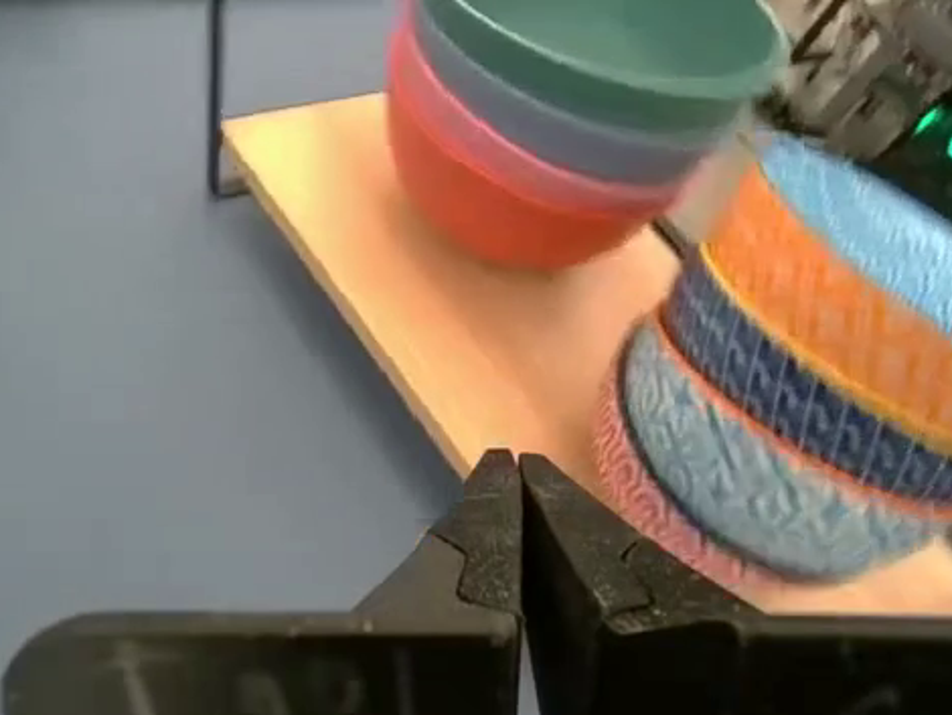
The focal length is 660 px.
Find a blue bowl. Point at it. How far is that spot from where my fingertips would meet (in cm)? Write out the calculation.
Where the fingertips would meet: at (518, 480), depth ≈ 10.9 cm
Blue bowl: at (768, 505), depth ≈ 20.3 cm
Ahead = object depth - fingertip depth = 20.3 - 10.9 = 9.4 cm
Right of the fingertips ≈ 8.7 cm
Down from the fingertips ≈ 2.4 cm
Straight-line distance = √(ahead² + right² + down²) = √(9.4² + 8.7² + 2.4²) = 13.0 cm
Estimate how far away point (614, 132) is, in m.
0.240
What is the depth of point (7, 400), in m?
0.265
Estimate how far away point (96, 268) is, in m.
0.314
